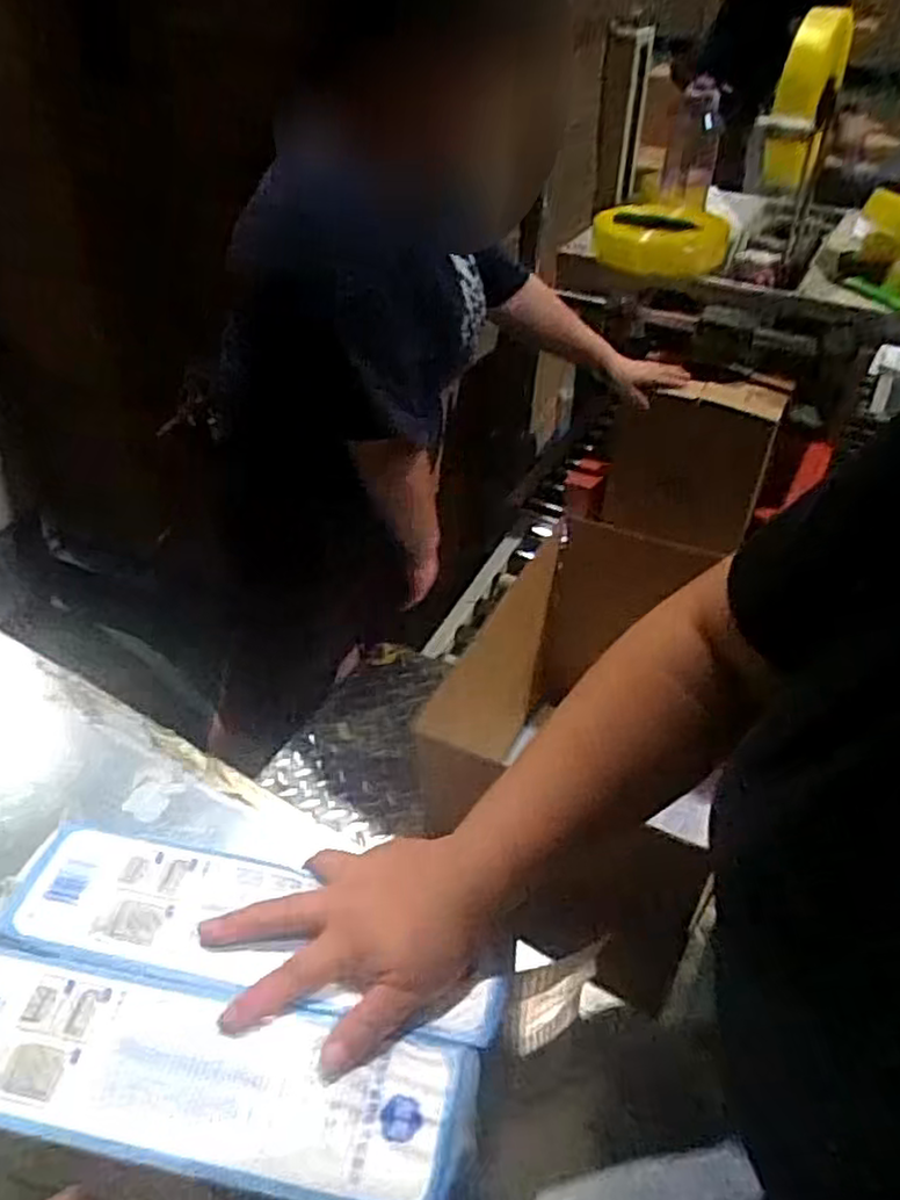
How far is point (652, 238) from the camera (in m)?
1.470
